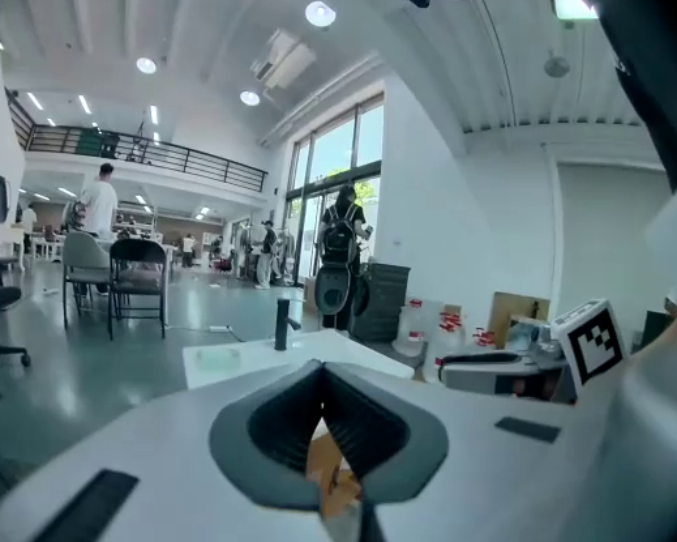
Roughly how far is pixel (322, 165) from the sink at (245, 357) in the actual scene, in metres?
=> 4.966 metres
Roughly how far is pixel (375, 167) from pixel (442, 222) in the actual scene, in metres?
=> 1.777 metres
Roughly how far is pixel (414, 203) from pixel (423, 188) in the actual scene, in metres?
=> 0.231 metres
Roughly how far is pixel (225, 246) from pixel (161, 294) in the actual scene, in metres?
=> 5.600 metres
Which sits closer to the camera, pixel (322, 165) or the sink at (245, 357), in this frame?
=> the sink at (245, 357)
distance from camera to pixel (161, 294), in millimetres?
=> 1253 millimetres
